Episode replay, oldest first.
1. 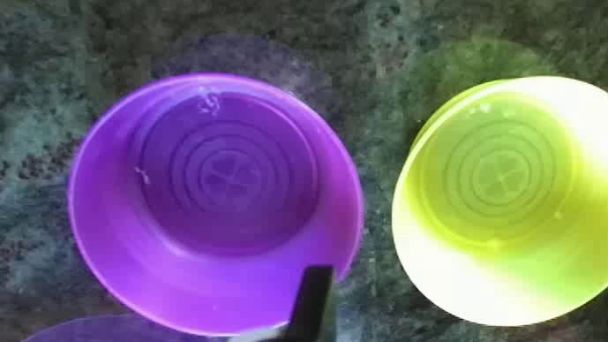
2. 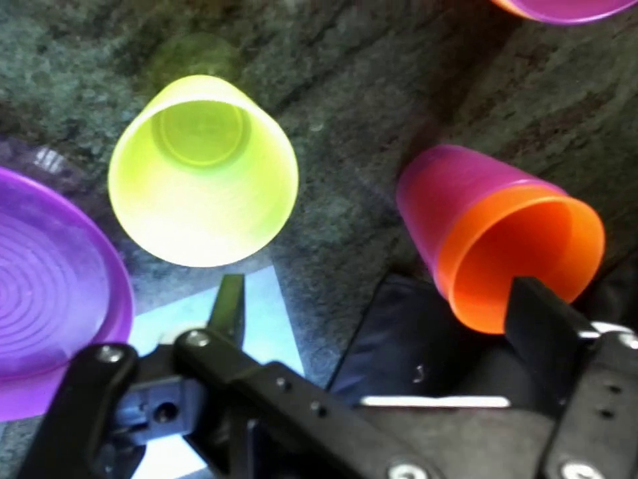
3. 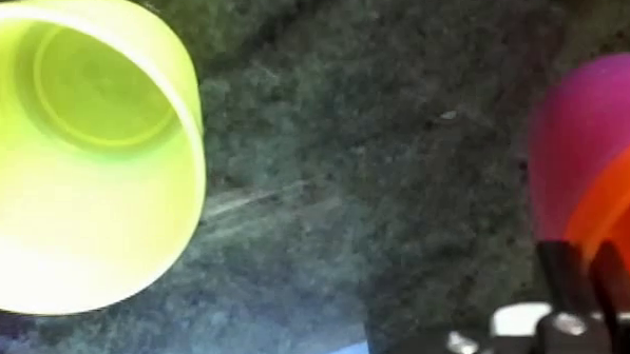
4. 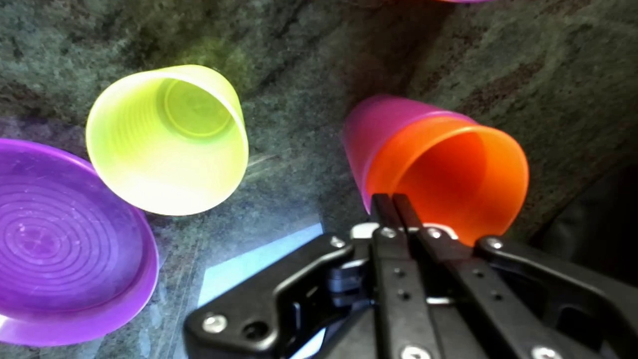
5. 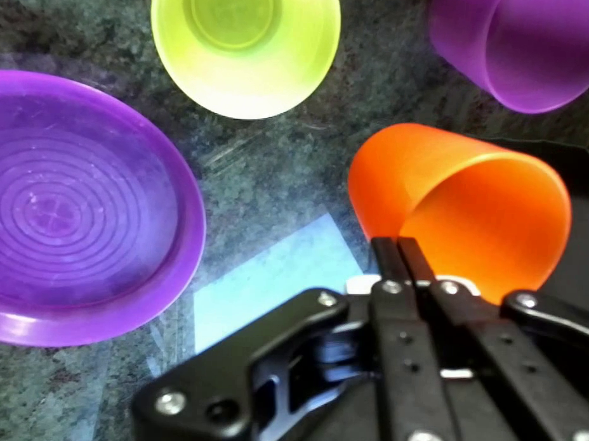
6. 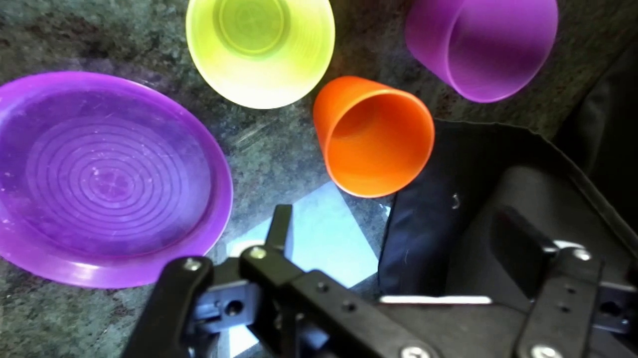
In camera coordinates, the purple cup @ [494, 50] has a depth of 26.8 cm.
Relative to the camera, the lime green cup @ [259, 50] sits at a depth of 27.1 cm.
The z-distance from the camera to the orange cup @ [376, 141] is 29.3 cm.
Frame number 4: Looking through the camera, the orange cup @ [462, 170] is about 22.3 cm away.
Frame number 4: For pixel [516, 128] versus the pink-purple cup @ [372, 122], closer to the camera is the pink-purple cup @ [372, 122].
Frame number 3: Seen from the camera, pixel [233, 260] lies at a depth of 29.8 cm.
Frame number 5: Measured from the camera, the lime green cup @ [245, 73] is 25.5 cm away.
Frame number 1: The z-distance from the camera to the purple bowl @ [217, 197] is 32.1 cm.
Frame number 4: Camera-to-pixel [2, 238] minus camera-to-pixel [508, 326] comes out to 20.3 cm.
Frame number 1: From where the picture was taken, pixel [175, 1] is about 29.3 cm away.
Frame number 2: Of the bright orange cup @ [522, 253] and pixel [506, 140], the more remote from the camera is pixel [506, 140].
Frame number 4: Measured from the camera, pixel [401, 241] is 12.3 cm away.
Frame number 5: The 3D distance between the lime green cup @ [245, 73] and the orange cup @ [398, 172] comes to 11.6 cm.
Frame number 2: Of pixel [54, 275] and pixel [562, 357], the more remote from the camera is pixel [54, 275].
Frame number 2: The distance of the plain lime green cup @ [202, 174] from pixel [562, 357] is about 20.6 cm.
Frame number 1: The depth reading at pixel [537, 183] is 31.8 cm.
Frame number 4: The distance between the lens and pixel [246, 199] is 29.7 cm.
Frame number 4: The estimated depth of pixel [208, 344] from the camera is 7.9 cm.
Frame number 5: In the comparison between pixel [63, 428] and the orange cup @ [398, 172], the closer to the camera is the orange cup @ [398, 172].
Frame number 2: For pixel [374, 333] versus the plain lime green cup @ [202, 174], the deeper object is pixel [374, 333].
